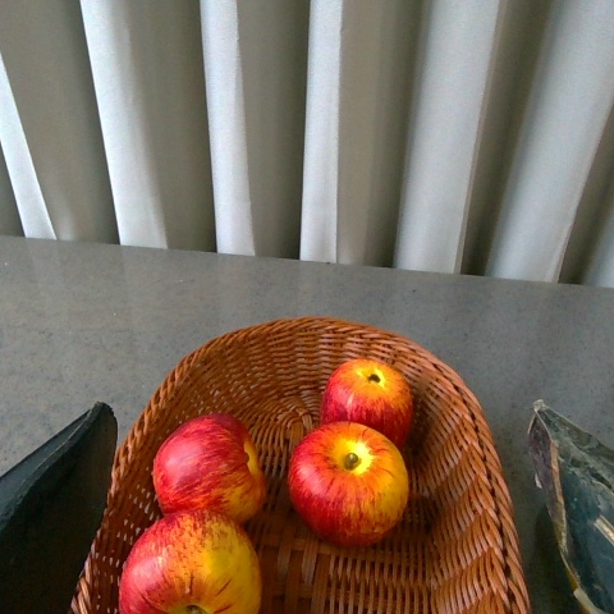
[request] Give me the side offset to the brown woven wicker basket at (449, 559), measured from the fingertips. I need it in cm. Number only. Use signs: + is right.
[reply] +9.8
[request] How much do I need to move up or down, in my own frame, to center the gripper on the brown woven wicker basket at (449, 559), in cm? Number only. Positive means up.
[reply] -21.1
[request] Along the approach direction, how far is the brown woven wicker basket at (449, 559) past the fingertips, in cm? Number only.
[reply] 11.2
